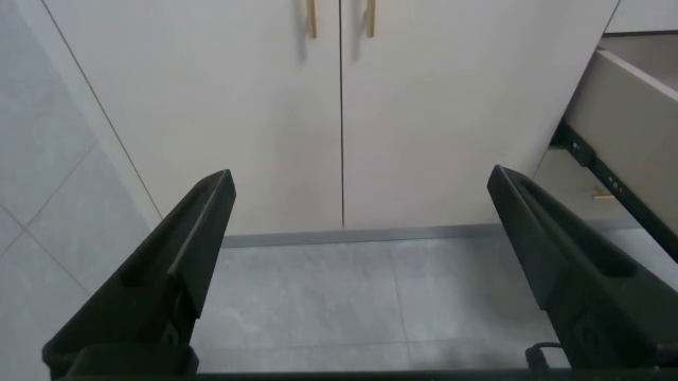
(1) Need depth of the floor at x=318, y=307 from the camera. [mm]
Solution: Around 803 millimeters
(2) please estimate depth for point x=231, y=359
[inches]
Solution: Around 28.1 inches
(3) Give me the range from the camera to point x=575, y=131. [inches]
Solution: Around 24.0 inches
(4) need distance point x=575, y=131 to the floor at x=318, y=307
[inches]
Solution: Around 25.0 inches
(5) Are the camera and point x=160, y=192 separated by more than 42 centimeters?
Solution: Yep
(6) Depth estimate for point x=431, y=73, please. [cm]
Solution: Around 54.3 centimeters
